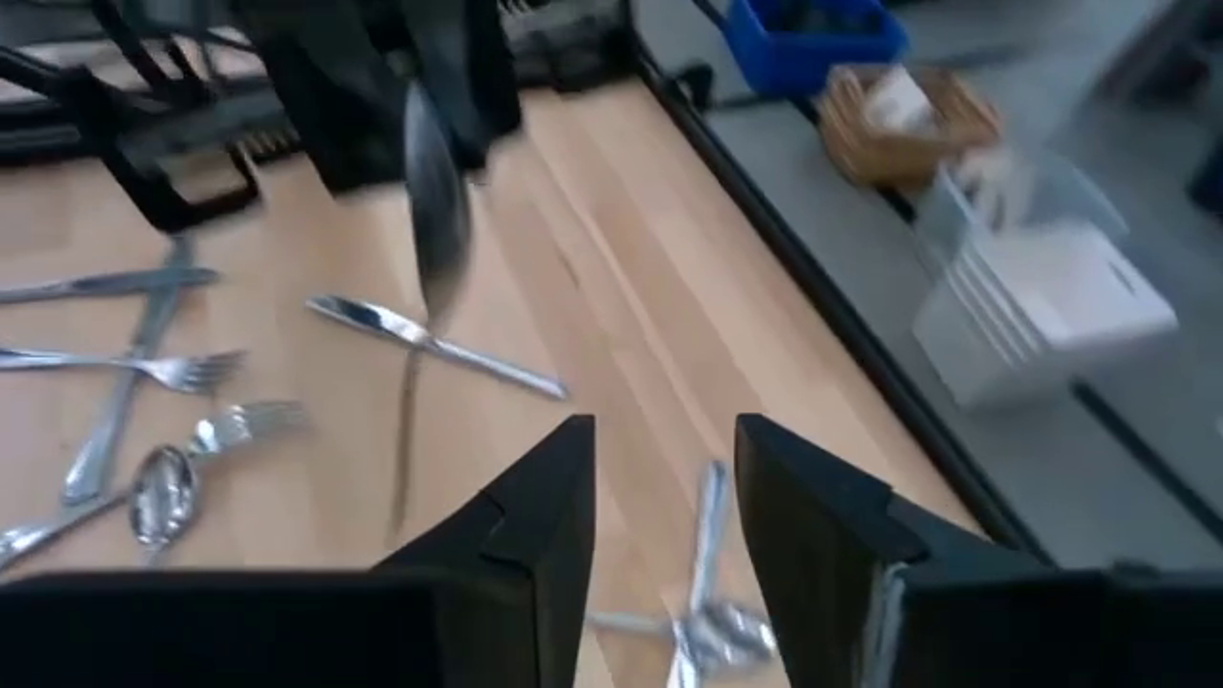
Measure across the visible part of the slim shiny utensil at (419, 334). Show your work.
Real size ≈ 21.3 cm
Endpoints: (314, 298), (564, 386)
Size in the image = sqrt((564 - 314)^2 + (386 - 298)^2) = 265 px
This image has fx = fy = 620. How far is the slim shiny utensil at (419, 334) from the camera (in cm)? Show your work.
Distance from the camera = focal length * real size / size in the image = 620 * 21.3 / 265 = 49.8 cm
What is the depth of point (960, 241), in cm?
167.9
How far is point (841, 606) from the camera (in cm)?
7.0
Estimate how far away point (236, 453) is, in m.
0.416
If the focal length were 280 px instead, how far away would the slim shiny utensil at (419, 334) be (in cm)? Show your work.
Distance from the camera = focal length * real size / size in the image = 280 * 21.3 / 265 = 22.5 cm
